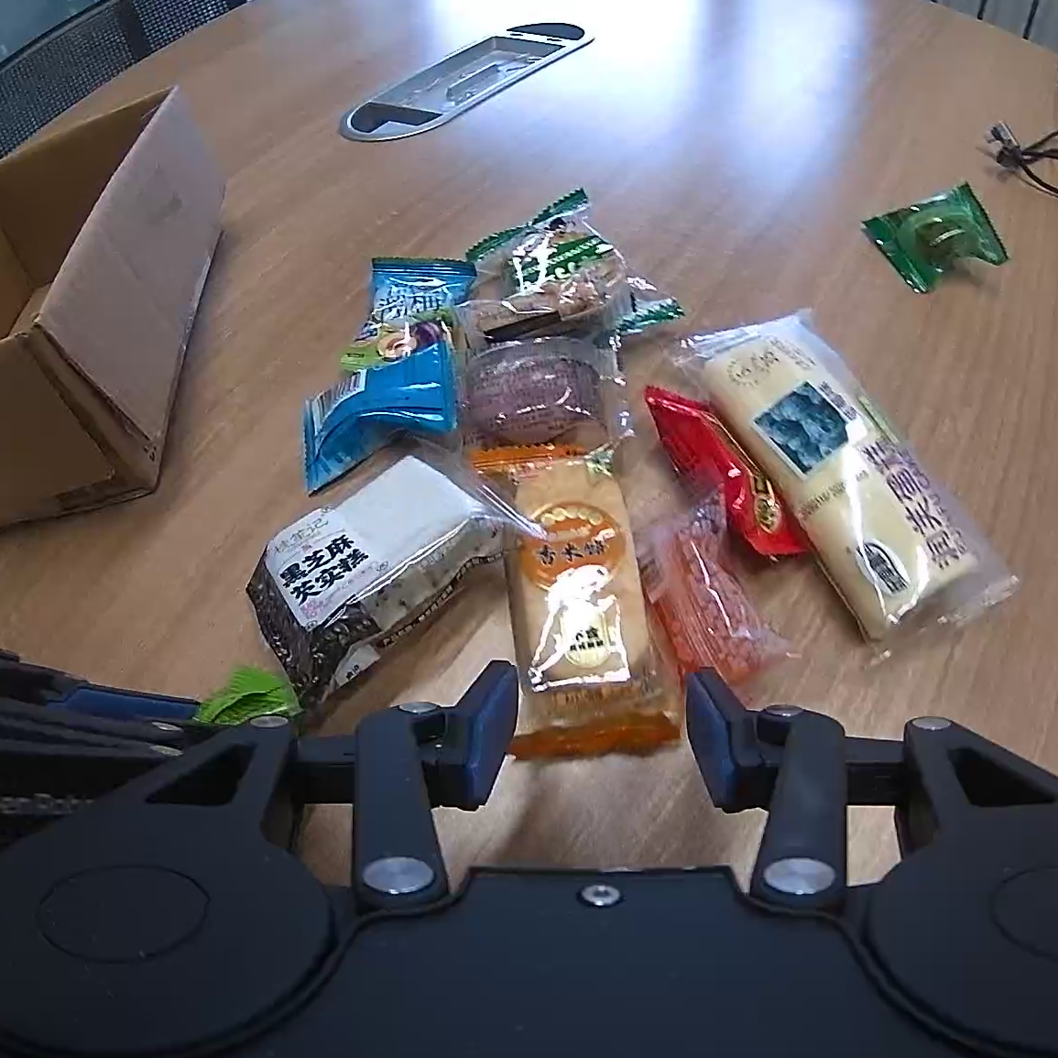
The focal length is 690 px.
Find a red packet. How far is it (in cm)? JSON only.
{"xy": [720, 470], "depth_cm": 21.6}
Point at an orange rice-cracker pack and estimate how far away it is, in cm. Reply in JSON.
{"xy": [583, 589], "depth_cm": 19.1}
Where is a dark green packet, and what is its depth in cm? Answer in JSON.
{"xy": [935, 234], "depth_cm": 28.7}
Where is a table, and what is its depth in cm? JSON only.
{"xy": [766, 94], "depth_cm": 40.6}
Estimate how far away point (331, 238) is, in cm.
31.9
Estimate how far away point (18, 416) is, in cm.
16.9
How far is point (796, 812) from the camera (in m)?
0.069
